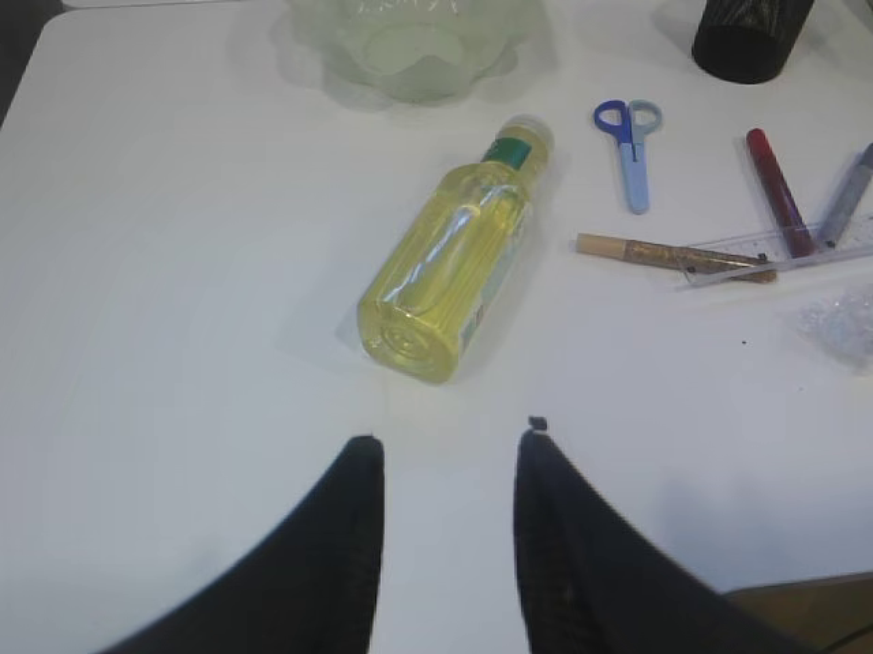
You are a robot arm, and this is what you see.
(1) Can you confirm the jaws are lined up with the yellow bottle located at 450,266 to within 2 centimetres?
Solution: No
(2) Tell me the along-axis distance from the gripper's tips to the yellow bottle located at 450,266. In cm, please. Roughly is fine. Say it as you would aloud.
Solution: Twenty-six centimetres
